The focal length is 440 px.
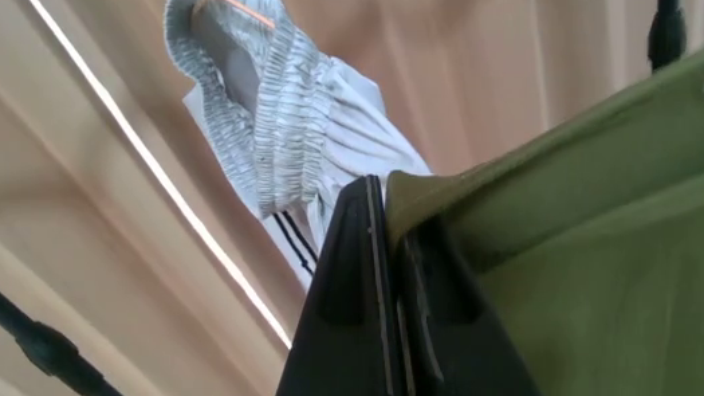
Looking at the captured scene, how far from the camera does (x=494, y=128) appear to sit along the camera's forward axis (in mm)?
648

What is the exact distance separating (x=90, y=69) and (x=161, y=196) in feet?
0.520

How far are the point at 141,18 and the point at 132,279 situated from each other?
338 millimetres

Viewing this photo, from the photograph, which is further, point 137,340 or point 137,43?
point 137,340

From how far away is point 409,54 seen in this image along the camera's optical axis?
0.559 m

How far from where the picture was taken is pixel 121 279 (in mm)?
586

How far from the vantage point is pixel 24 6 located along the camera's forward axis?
16.25 inches

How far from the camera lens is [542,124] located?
0.669 metres

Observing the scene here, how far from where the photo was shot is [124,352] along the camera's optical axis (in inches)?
24.75

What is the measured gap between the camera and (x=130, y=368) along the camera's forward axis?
64.5 centimetres

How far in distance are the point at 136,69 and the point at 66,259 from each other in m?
0.270

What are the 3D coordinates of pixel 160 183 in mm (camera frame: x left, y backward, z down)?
(229, -522, -18)

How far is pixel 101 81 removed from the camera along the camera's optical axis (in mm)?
458

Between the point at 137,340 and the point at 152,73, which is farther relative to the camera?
the point at 137,340

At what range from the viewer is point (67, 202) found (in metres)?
0.514

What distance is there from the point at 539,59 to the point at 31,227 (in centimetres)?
69.3

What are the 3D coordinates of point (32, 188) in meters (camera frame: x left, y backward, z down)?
(0.369, -0.499, -0.011)

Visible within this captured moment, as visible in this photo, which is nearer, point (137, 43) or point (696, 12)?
point (137, 43)

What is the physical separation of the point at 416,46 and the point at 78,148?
415mm

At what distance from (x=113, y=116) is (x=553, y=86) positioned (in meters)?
0.580

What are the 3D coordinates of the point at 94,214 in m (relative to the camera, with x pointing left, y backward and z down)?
(0.313, -0.527, 0.020)
